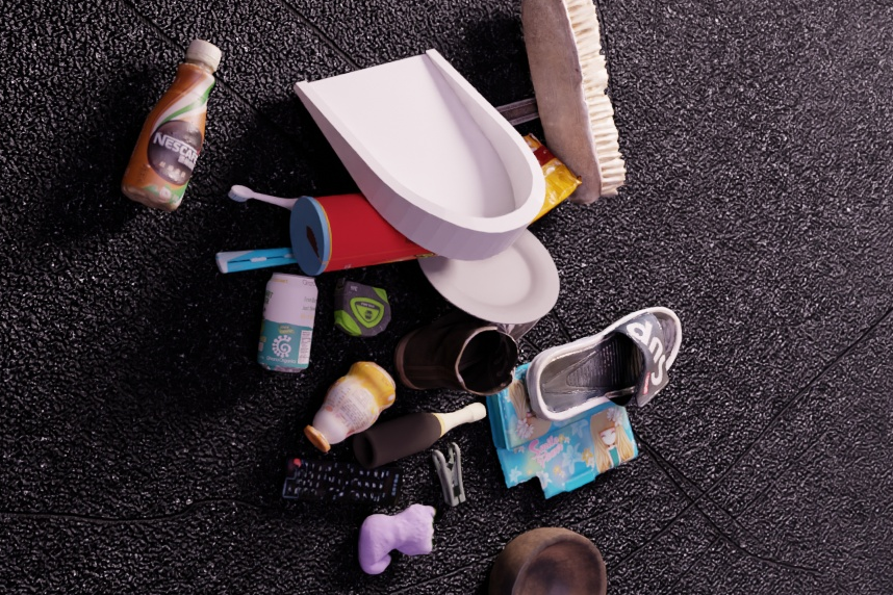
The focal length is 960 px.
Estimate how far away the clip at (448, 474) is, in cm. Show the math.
Edge pixels: (447, 444), (464, 502)
True span across the line of sight ≈ 7.3 cm
Apparent span = √((464 - 447)² + (502 - 444)²) = 60 px
Distance from the camera = focal length × true span / apparent span = 960 × 7.3 / 60 = 116.8 cm
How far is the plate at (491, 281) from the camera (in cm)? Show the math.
Edge pixels: (425, 277), (559, 277)
True span across the line of sight ≈ 15.4 cm
Apparent span = 559 - 425 = 134 px
Distance from the camera = focal length × true span / apparent span = 960 × 15.4 / 134 = 110.3 cm
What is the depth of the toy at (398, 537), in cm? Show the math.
Edge pixels: (358, 539), (432, 539)
True span across the line of sight ≈ 8.7 cm
Apparent span = 432 - 358 = 74 px
Distance from the camera = focal length × true span / apparent span = 960 × 8.7 / 74 = 112.9 cm
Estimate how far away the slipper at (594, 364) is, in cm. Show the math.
Edge pixels: (529, 404), (682, 337)
True span across the line of sight ≈ 21.1 cm
Apparent span = √((682 - 529)² + (404 - 337)²) = 167 px
Distance from the camera = focal length × true span / apparent span = 960 × 21.1 / 167 = 121.3 cm
